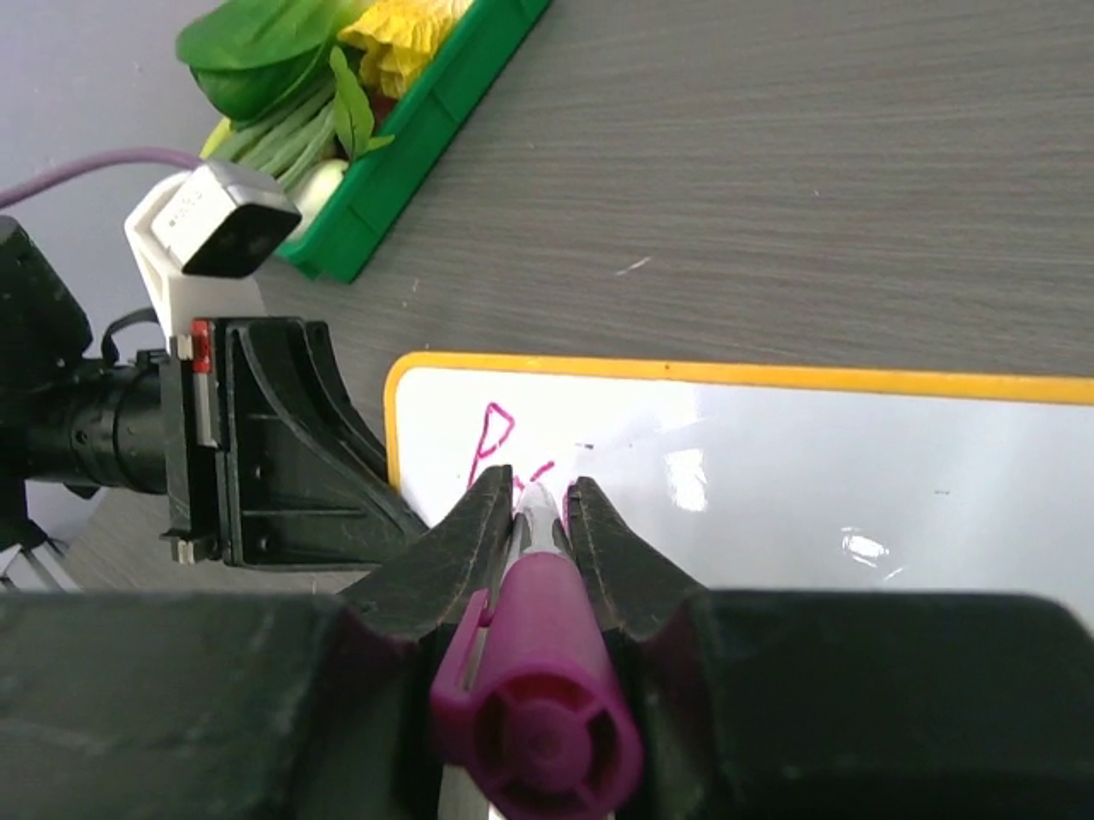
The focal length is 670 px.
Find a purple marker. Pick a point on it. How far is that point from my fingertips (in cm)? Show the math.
Where the fingertips would meet: at (537, 490), depth ≈ 14.9 cm
Purple marker: at (525, 699), depth ≈ 5.7 cm
Ahead = object depth − fingertip depth = 5.7 − 14.9 = -9.2 cm
Right of the fingertips ≈ 0.1 cm
Down from the fingertips ≈ 0.7 cm
Total distance = √(ahead² + right² + down²) = √((-9.2)² + 0.1² + 0.7²) = 9.2 cm
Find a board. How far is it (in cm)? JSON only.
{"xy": [770, 477], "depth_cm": 18.6}
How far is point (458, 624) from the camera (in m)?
0.070
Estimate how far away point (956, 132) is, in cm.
35.0
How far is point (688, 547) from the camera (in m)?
0.204
